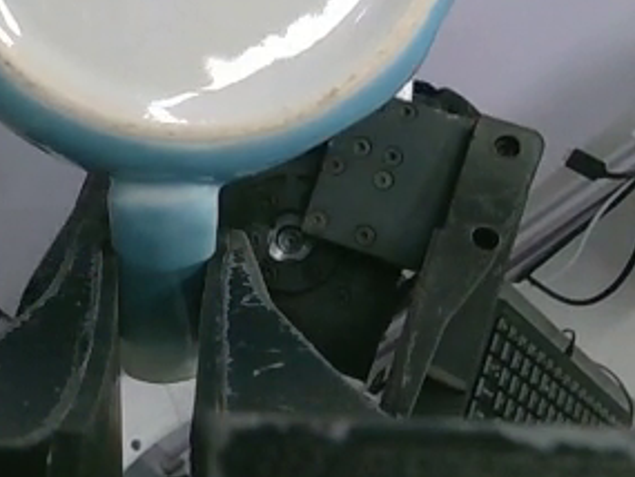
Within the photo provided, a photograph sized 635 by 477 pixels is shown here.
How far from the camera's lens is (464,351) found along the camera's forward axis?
243mm

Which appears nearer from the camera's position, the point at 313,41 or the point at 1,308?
the point at 313,41

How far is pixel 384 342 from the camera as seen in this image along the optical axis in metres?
0.294

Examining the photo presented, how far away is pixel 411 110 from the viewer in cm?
26.9

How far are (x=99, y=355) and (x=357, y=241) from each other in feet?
0.599

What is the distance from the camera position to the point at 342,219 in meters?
0.269

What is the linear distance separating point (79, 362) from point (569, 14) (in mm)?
751

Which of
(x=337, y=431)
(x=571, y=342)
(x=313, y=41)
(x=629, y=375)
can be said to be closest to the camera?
(x=337, y=431)

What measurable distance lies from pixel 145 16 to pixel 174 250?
0.109 ft

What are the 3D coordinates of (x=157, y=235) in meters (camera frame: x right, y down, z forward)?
(-0.022, -0.001, 0.119)

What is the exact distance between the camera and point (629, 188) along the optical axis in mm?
756

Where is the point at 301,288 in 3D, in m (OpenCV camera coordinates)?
(-0.006, 0.015, 0.279)

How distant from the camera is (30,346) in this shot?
0.090m

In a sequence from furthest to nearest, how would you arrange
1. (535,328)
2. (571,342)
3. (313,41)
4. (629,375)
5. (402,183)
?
(629,375) > (571,342) > (535,328) > (402,183) > (313,41)

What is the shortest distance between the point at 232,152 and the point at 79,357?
34 mm

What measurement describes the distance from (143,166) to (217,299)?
0.019m

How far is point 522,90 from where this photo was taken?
2.616 feet

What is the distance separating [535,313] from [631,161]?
157mm

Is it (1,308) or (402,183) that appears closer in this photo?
(402,183)

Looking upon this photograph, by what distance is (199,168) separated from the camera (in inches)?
4.35

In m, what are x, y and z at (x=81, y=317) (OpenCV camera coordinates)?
(-0.027, 0.009, 0.100)

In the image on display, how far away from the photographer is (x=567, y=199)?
0.772 meters
